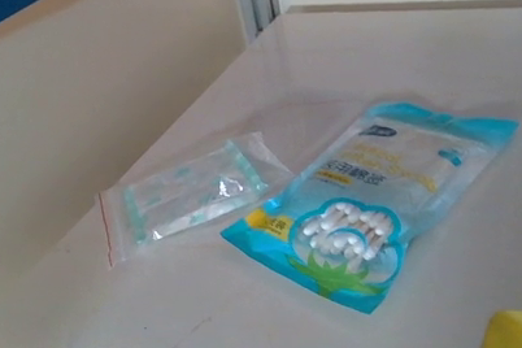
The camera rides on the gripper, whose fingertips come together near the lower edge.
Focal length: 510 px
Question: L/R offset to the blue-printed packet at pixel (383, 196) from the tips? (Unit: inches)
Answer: It comes to 3.5 in to the right.

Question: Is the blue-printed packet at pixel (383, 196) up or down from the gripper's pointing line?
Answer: Shift down.

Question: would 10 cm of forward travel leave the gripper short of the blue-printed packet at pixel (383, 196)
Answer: Yes

